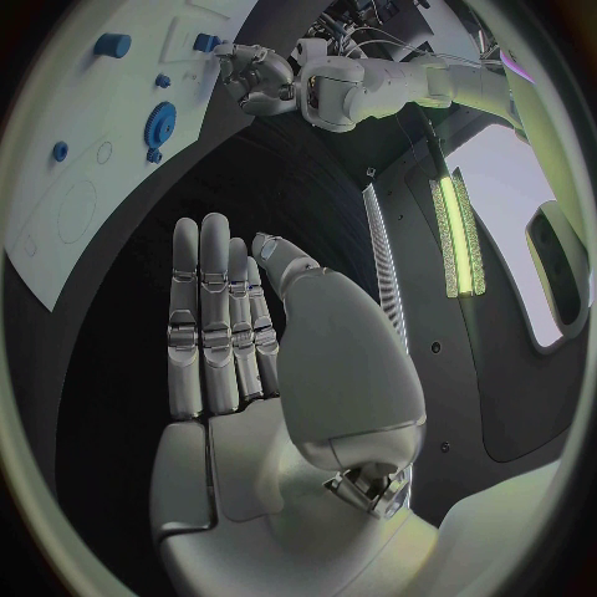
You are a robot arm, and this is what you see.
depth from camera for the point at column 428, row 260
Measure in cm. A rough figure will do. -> Approximately 156 centimetres.
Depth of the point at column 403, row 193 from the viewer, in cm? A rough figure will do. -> Depth: 209 centimetres.
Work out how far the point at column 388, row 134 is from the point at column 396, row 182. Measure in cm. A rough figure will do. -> They're about 72 centimetres apart.
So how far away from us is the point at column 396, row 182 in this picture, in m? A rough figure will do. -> Maybe 2.27 metres.
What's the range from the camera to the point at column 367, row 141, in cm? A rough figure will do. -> Close to 226 centimetres.
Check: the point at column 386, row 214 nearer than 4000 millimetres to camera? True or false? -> true
